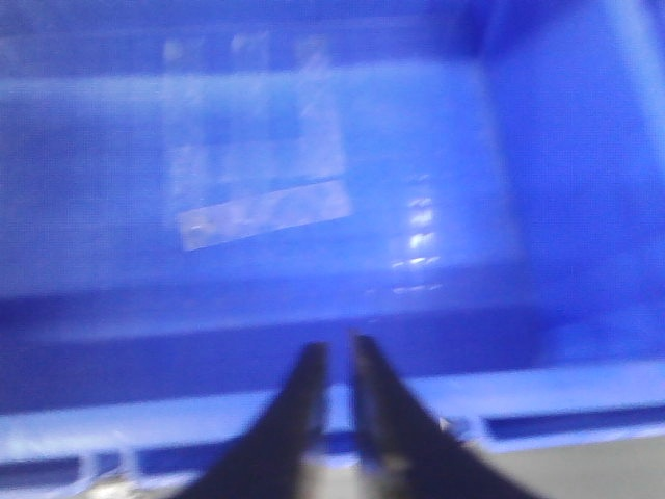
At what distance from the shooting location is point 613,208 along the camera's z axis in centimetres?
27.0

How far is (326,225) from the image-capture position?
38.7 centimetres

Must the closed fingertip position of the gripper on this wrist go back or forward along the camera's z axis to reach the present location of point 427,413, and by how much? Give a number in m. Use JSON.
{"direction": "back", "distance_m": 0.034}

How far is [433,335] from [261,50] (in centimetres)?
26.8

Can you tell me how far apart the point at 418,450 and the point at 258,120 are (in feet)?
1.206

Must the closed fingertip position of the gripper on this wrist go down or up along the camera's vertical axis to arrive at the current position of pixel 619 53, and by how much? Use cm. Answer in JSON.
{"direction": "up", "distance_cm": 12.4}

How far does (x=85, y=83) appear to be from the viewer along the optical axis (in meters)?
0.412

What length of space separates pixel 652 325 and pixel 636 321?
11 millimetres

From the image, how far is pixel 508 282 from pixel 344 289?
120 millimetres

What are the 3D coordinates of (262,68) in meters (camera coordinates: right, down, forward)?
(-0.055, -0.140, 0.423)

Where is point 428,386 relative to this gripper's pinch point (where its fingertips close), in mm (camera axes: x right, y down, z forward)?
(35, 25, 80)

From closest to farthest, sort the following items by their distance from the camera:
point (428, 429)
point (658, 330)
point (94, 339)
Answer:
point (428, 429)
point (658, 330)
point (94, 339)

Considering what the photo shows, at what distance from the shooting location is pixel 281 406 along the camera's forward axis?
8.4 centimetres

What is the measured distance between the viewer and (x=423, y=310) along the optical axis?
0.367 meters

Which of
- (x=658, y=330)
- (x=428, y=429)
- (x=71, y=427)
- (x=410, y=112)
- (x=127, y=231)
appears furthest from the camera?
(x=410, y=112)

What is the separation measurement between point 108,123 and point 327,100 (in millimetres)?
174

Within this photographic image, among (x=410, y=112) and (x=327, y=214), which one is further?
(x=410, y=112)

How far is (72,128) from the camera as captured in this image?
0.401m

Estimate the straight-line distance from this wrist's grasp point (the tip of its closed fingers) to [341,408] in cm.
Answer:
8.5

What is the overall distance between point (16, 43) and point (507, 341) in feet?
1.468

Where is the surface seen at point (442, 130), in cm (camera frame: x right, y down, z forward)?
(9.1, -8.6, 41.2)

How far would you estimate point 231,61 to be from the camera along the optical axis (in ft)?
1.389

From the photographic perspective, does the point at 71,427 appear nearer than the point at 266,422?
No

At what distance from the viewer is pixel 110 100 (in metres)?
0.409

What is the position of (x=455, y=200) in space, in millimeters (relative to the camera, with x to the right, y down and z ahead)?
(97, -29, 394)

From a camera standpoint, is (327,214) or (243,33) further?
(243,33)

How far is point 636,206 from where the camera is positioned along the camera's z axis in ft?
0.827
